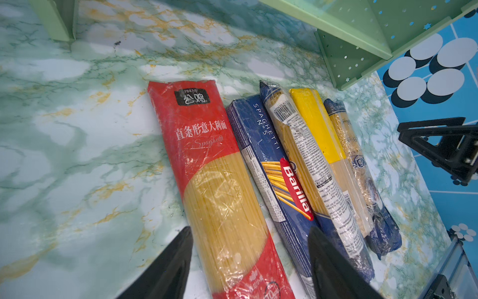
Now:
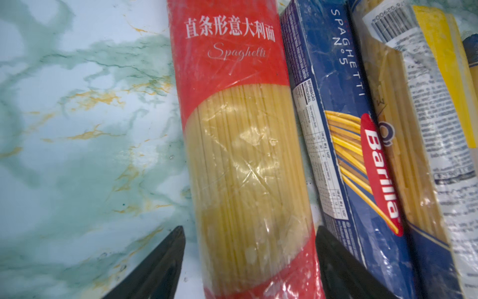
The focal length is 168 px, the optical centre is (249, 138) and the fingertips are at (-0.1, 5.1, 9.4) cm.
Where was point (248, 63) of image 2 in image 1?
[215, 146]
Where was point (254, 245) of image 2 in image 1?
[238, 251]
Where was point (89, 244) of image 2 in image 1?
out of view
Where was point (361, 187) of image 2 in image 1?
[288, 199]
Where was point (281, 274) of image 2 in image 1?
[256, 265]
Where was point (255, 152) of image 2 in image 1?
[228, 197]
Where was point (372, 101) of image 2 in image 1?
[284, 149]
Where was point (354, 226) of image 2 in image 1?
[289, 222]
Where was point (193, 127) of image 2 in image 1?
[189, 192]
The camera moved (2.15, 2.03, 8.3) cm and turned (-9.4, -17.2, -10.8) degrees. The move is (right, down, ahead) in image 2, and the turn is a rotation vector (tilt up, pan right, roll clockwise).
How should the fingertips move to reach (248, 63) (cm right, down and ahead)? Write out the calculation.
In image 1: (215, 146)
Lens distortion: small, but non-square pixels can throw off triangulation
Depth ≈ 10.8 cm
Right of the camera ≈ -0.1 cm
Down from the camera ≈ -4.5 cm
Offset = (right, down, depth) - fingertips = (-0.1, -4.5, 10.8) - (-0.1, 5.1, 9.4) = (0.0, -9.6, 1.4) cm
Is that point where the fingertips would close? no
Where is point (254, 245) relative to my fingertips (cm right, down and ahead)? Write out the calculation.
In image 1: (238, 251)
Lens distortion: small, but non-square pixels can throw off triangulation
Depth ≈ 9.9 cm
Right of the camera ≈ 0.3 cm
Down from the camera ≈ 5.9 cm
Offset = (right, down, depth) - fingertips = (0.3, 5.9, 9.9) - (-0.1, 5.1, 9.4) = (0.4, 0.8, 0.5) cm
Is that point where the fingertips would close? yes
